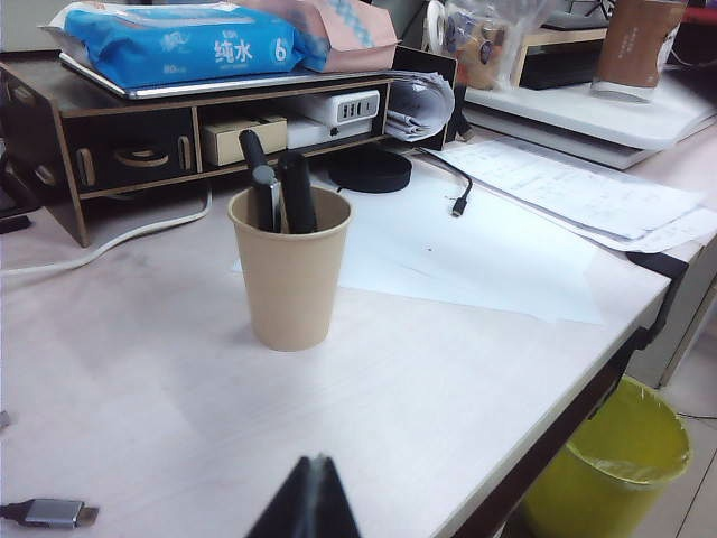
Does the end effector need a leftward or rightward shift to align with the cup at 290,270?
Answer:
Left.
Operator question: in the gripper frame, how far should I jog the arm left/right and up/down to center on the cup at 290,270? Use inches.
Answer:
Left: 1.5 in, then down: 2.5 in.
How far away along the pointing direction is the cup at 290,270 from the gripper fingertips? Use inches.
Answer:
7.6 in.
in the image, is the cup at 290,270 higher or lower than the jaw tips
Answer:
Higher.
